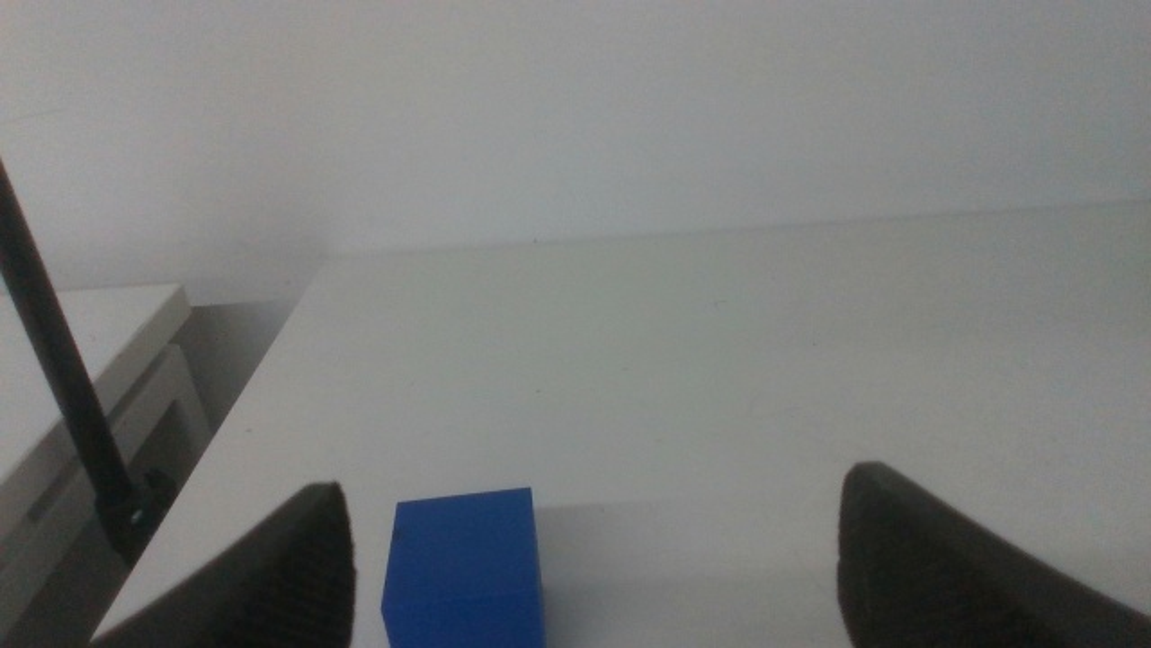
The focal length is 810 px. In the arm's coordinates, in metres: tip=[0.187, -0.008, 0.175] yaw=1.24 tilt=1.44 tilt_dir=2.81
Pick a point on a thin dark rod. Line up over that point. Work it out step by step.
Thin dark rod: pixel (65, 360)
Where the gripper would land: below the picture
Error right in the picture ≈ -0.295 m
Error up in the picture ≈ 0.305 m
Picture right, in the arm's axes = (cos(yaw), sin(yaw)) = (cos(1.24), sin(1.24)) = (0.325, 0.946)
Picture up, in the arm's axes = (-sin(yaw), cos(yaw)) = (-0.946, 0.325)
Move = error right · picture right + error up · picture up = -0.295 · (0.325, 0.946) + 0.305 · (-0.946, 0.325) = (-0.384, -0.180) m
Target = tip + move = (0.187, -0.008) + (-0.384, -0.180) = (-0.197, -0.188) m
Length of the move = √((-0.384)² + (-0.180)²) = 0.424 m
Lined up before moving (within 0.02 m)? 0.424 ≥ 0.02, so no
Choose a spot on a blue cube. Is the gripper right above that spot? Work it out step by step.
Blue cube: pixel (464, 567)
Where the gripper would land: below the picture
Error right in the picture ≈ -0.047 m
Error up in the picture ≈ 0.116 m
Picture right, in the arm's axes = (cos(yaw), sin(yaw)) = (cos(1.24), sin(1.24)) = (0.325, 0.946)
Picture up, in the arm's axes = (-sin(yaw), cos(yaw)) = (-0.946, 0.325)
Move = error right · picture right + error up · picture up = -0.047 · (0.325, 0.946) + 0.116 · (-0.946, 0.325) = (-0.125, -0.007) m
Target = tip + move = (0.187, -0.008) + (-0.125, -0.007) = (0.062, -0.015) m
Length of the move = √((-0.125)² + (-0.007)²) = 0.125 m
Lined up (within 0.02 m)? 0.125 ≥ 0.02, so no
